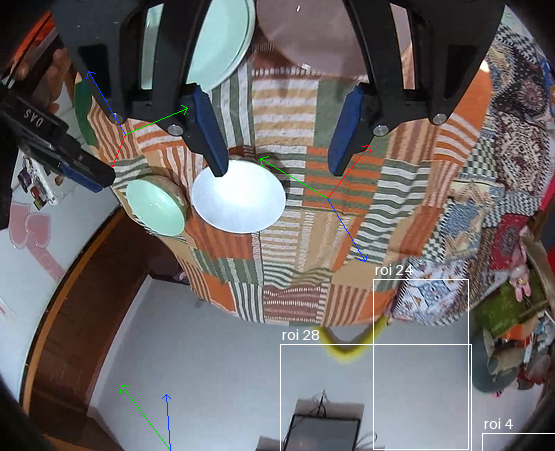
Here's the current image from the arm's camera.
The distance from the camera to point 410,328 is 1.11m.
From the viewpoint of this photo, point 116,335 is 1.54m away.
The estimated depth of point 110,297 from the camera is 1.57m.
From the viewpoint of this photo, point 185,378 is 1.23m away.
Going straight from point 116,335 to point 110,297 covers 0.43m.
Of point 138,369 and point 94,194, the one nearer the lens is point 94,194.
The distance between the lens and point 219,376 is 1.22m.
